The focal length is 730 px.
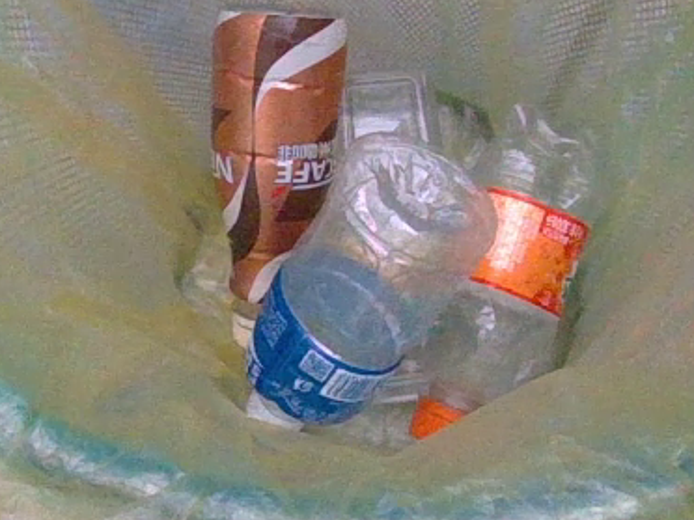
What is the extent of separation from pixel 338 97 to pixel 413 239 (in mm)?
72

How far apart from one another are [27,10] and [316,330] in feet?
0.522

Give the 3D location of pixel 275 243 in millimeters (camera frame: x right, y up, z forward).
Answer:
(-33, 8, 339)

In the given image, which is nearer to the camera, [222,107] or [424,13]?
[222,107]

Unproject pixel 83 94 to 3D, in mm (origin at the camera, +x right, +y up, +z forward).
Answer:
(-94, 59, 254)

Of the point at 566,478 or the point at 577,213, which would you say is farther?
the point at 577,213

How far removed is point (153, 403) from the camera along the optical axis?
0.135 m

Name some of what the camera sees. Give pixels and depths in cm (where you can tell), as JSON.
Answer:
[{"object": "brown bottle", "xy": [277, 125], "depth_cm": 31.6}, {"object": "orange-labelled bottle", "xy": [525, 254], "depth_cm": 31.8}, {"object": "blue-labelled clear bottle", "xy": [347, 293]}]

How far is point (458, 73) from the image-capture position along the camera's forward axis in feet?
1.256

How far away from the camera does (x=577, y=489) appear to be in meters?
0.096

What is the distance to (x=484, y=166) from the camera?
1.294ft

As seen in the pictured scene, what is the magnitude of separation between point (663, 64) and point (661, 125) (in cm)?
2.5

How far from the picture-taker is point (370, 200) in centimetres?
31.0

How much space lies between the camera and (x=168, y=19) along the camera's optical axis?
11.76 inches

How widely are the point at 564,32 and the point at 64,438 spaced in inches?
11.09

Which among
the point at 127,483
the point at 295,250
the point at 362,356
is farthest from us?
the point at 295,250

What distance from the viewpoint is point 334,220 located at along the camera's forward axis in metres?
0.316

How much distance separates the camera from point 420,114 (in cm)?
40.1
